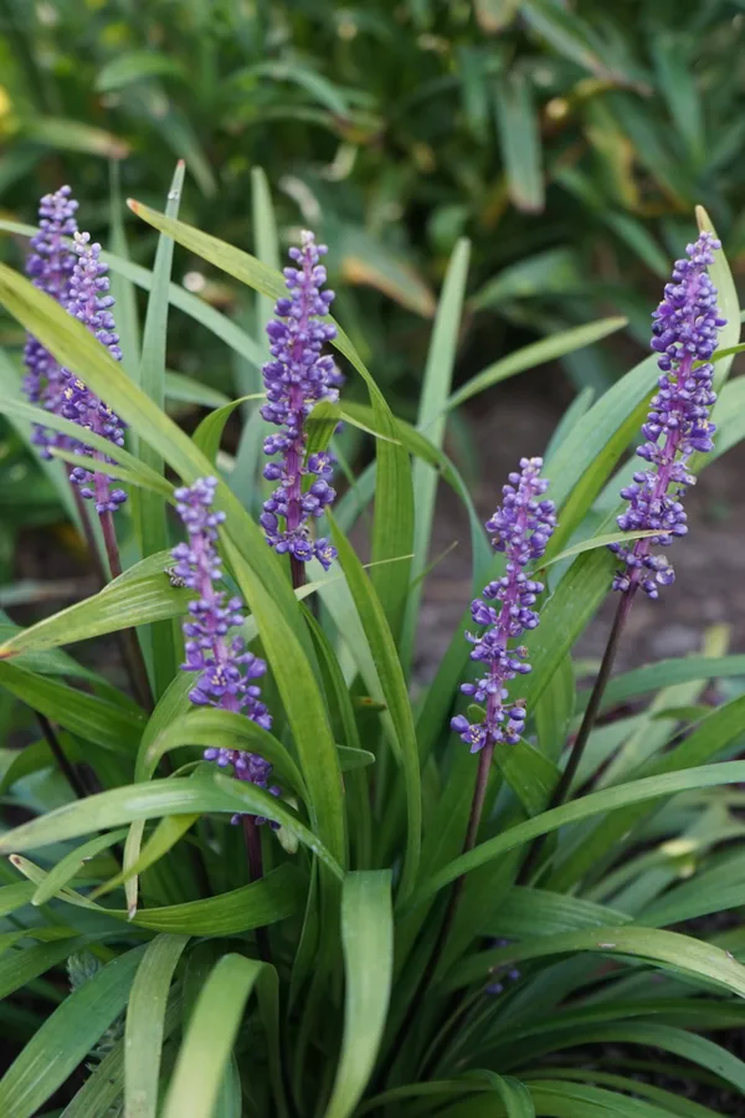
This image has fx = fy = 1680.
Measured from the camera, the arching grass-like leaf at pixel (x=152, y=454) is 52.5 centimetres away.
In the real scene, the arching grass-like leaf at pixel (x=152, y=454) and the dark purple stem at pixel (x=585, y=727) are separated by 15.9 centimetres, point to point.
Of the point at (x=359, y=958) and the dark purple stem at pixel (x=585, y=727), the one with the larger depth is the dark purple stem at pixel (x=585, y=727).
Depth comparison of the point at (x=390, y=536) and the point at (x=534, y=519): the farther is the point at (x=390, y=536).
The z-distance from the camera to the point at (x=570, y=851) is 57.1 centimetres.
